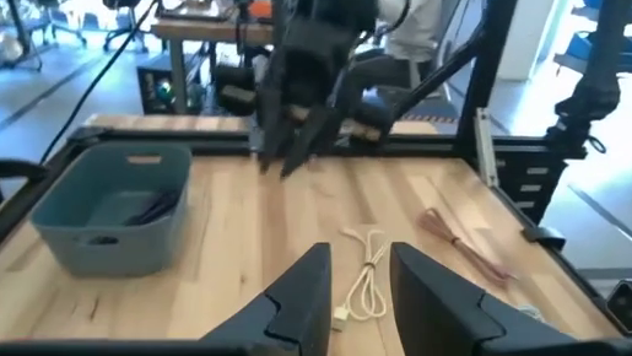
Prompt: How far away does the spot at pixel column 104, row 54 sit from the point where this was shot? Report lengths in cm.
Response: 457.3 centimeters.

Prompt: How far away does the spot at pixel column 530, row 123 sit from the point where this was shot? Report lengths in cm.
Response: 318.4 centimeters.

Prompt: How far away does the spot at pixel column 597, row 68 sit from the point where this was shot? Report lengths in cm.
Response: 72.4 centimeters.

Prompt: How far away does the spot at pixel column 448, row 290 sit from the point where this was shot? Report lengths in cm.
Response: 7.5 centimeters.

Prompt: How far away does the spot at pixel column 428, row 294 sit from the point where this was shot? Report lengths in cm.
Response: 7.5 centimeters.

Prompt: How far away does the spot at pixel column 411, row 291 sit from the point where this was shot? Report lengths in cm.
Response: 8.5 centimeters.

